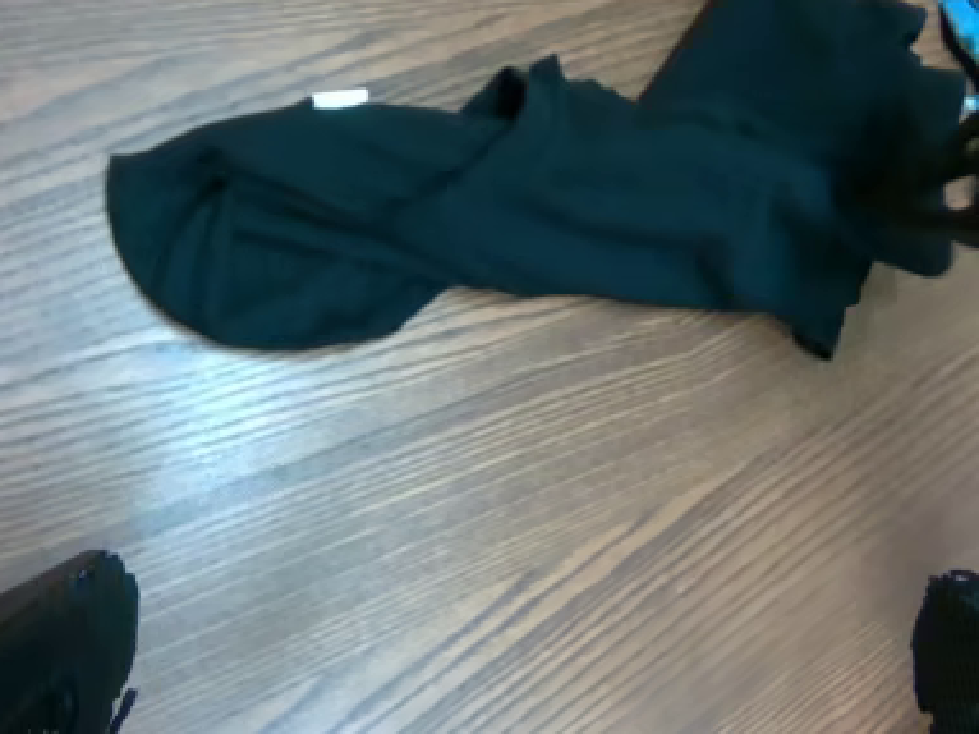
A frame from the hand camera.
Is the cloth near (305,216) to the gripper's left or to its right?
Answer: left
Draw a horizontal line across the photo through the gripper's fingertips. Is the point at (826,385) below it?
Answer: no
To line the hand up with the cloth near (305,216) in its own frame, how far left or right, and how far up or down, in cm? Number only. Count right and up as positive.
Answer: (-10, -6)
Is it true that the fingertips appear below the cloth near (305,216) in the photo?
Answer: yes
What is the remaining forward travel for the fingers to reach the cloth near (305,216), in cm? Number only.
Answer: 28
